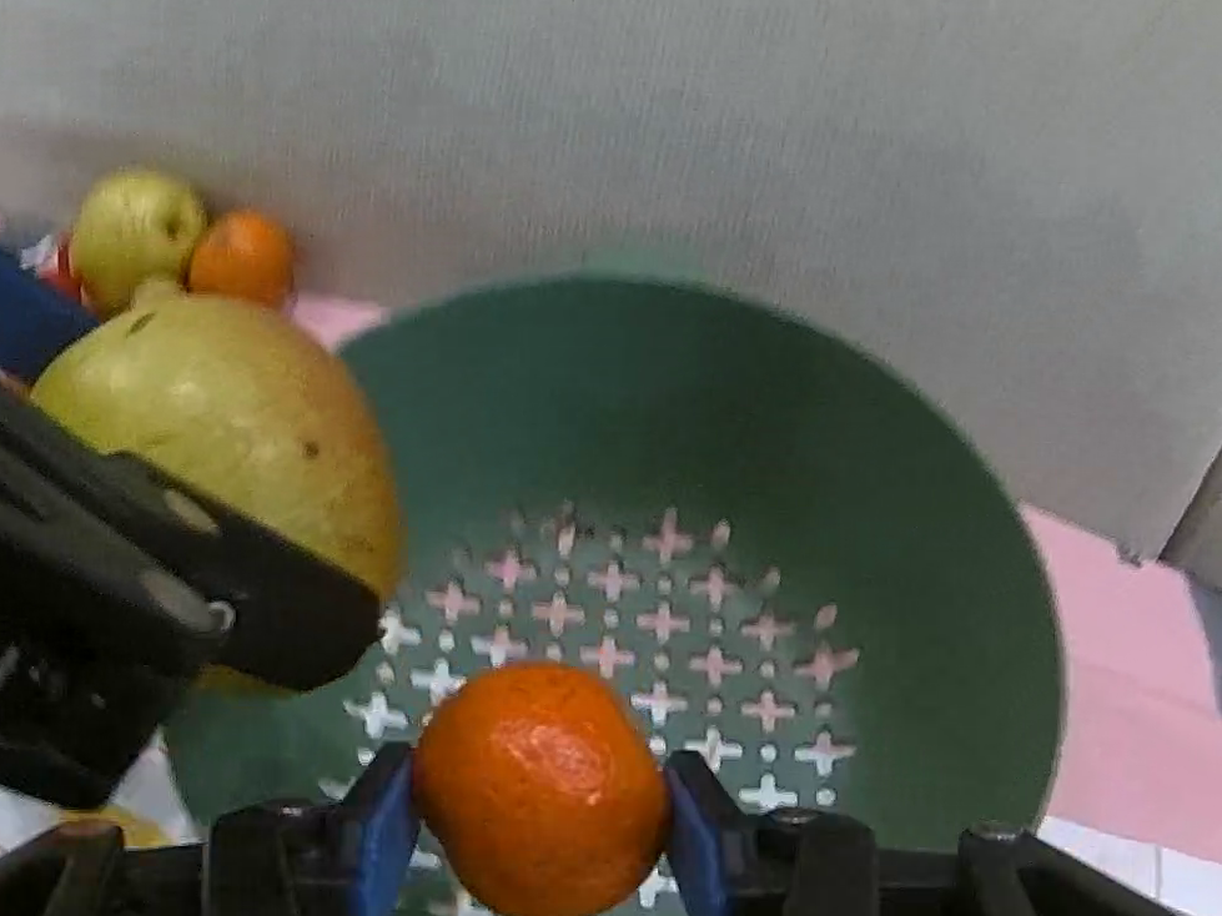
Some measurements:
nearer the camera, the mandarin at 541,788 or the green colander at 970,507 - the mandarin
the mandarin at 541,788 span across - 3.2 cm
